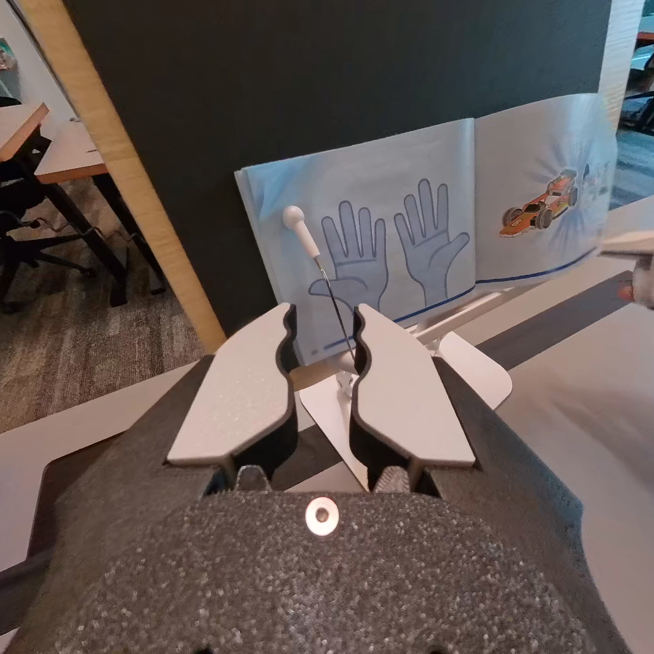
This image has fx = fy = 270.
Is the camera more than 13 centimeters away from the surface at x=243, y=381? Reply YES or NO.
NO
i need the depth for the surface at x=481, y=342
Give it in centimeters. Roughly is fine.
38 centimeters from the camera.
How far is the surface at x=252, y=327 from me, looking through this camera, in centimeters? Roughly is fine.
About 11 centimeters from the camera.
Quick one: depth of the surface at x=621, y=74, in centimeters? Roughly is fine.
Depth: 20 centimeters.
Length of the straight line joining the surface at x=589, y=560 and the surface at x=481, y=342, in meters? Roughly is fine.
My estimate is 0.23 meters.
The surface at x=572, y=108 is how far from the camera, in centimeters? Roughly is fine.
I'd say 15 centimeters.
